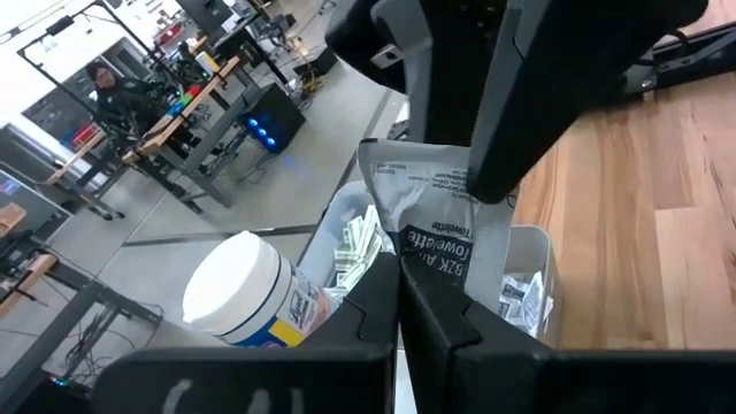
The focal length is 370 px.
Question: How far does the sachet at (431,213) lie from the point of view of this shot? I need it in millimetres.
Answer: roughly 105 millimetres

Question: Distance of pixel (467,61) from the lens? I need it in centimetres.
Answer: roughly 13.1 centimetres

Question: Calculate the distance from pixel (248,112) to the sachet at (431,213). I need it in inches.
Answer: roughly 139.2 inches

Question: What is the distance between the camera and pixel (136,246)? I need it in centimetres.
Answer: roughly 413.2 centimetres

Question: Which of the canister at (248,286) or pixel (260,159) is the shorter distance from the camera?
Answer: the canister at (248,286)

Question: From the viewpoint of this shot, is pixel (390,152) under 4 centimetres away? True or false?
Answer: false

